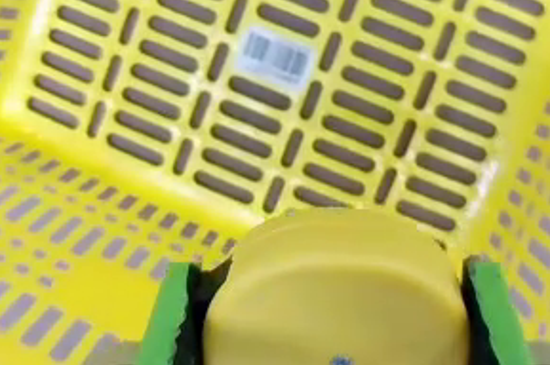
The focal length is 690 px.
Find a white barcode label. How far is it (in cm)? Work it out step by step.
Pixel: (276, 50)
Endpoints: (240, 47), (309, 74)
Apparent size = sqrt((309 - 240)^2 + (74 - 47)^2) = 74 px
Actual size ≈ 3.9 cm
Depth = focal length * actual size / apparent size = 690 * 3.9 / 74 = 36.4 cm
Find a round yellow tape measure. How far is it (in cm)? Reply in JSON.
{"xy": [330, 316], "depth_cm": 12.0}
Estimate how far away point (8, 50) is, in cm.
35.6
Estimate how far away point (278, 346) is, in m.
0.12
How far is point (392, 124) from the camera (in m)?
0.36
